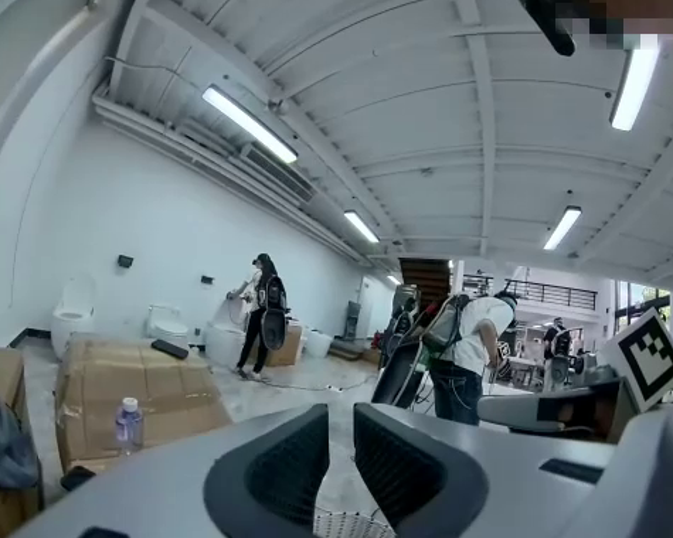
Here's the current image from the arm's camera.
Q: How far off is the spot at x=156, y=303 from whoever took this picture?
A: The camera is 218 cm from the spot at x=156, y=303.
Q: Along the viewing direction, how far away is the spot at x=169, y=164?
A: Maybe 228 cm.
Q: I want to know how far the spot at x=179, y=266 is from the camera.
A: Its depth is about 245 cm.
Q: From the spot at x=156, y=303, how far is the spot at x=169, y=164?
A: Approximately 178 cm.
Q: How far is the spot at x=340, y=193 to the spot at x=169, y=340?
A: 308 cm
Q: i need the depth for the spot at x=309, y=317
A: It's roughly 453 cm from the lens.
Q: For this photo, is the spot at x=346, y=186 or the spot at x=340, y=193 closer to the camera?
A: The spot at x=346, y=186 sits closer.
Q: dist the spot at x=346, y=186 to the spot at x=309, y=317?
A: Best guess: 285 cm.
